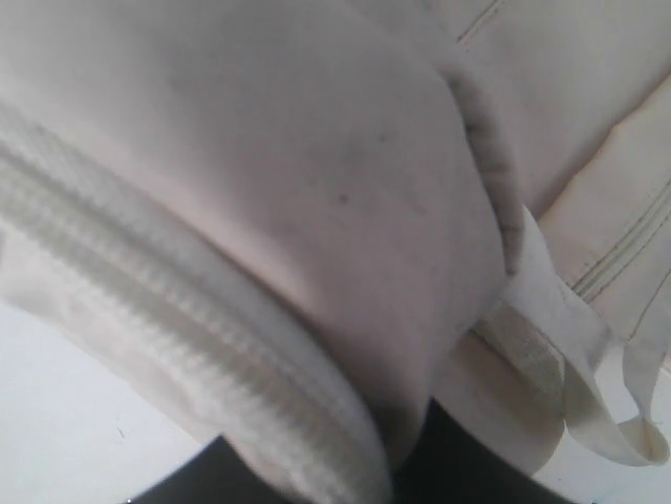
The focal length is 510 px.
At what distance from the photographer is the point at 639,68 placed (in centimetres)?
20.3

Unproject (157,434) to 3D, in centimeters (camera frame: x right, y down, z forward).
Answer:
(-8.2, 9.6, 24.4)

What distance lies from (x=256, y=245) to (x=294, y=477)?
30mm

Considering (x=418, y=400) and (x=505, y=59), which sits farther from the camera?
(x=505, y=59)

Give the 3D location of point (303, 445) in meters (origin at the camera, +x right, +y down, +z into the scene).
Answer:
(-0.004, 0.026, 0.063)

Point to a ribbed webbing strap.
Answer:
(188, 347)

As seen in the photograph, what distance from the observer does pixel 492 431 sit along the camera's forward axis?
18.4 centimetres

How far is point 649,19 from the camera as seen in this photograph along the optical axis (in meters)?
0.205

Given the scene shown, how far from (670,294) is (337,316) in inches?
7.85

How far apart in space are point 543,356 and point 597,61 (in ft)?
0.373

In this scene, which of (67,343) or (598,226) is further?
(67,343)

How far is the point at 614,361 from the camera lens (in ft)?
0.806

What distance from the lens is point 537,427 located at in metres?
0.194

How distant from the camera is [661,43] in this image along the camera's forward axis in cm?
20.5

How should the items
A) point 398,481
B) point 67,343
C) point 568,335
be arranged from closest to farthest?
point 398,481 < point 568,335 < point 67,343

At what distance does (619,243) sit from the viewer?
200 millimetres

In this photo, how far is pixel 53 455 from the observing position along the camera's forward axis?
0.789 feet
